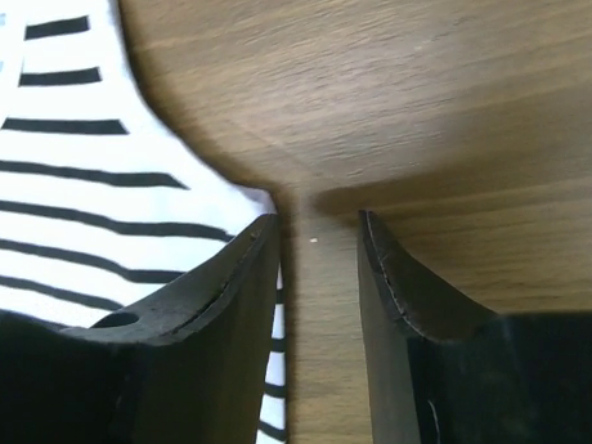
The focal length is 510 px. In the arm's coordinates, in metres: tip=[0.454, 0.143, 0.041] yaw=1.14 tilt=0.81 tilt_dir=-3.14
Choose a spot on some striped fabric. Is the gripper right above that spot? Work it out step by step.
Striped fabric: pixel (64, 202)
Spot straight below the gripper: (332, 214)
Offset right in the image ≈ -0.115 m
Offset up in the image ≈ -0.006 m (measured parallel to the ground, though from here the point appears above the landing spot)
Image right, in the arm's axes = (cos(yaw), sin(yaw)) = (cos(1.14), sin(1.14)) = (0.418, 0.909)
Image up, in the arm's axes = (-sin(yaw), cos(yaw)) = (-0.909, 0.418)
Move = offset right × image right + offset up × image up = -0.115 × (0.418, 0.909) + (-0.006) × (-0.909, 0.418) = (-0.043, -0.107) m
Target = tip + move = (0.454, 0.143) + (-0.043, -0.107) = (0.411, 0.036) m
Length of the move = √((-0.043)² + (-0.107)²) = 0.115 m
Lined up (within 0.02 m)? 0.115 ≥ 0.02, so no
